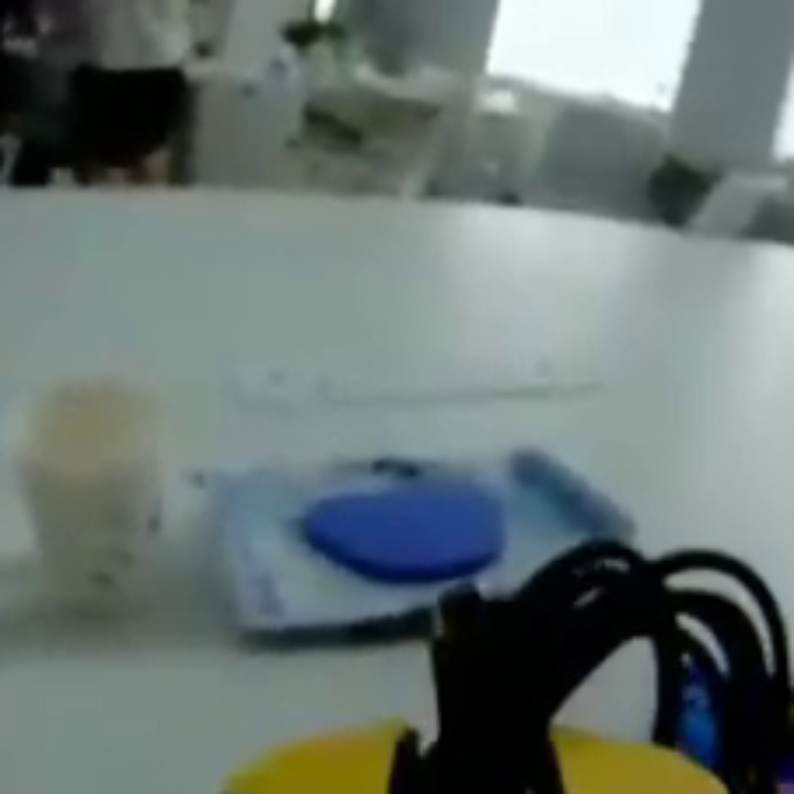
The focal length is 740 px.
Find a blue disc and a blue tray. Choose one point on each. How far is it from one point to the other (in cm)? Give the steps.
Blue disc: at (410, 529), depth ≈ 36.7 cm
Blue tray: at (292, 592), depth ≈ 31.4 cm
Difference in the image plane ≈ 5.3 cm
Depth difference = 36.7 − 31.4 = 5.3 cm
Distance = √(difference in the image plane² + depth difference²) = √(5.3² + 5.3²) = 7.5 cm
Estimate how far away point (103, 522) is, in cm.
26.1
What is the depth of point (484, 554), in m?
0.362
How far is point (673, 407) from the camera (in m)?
0.604
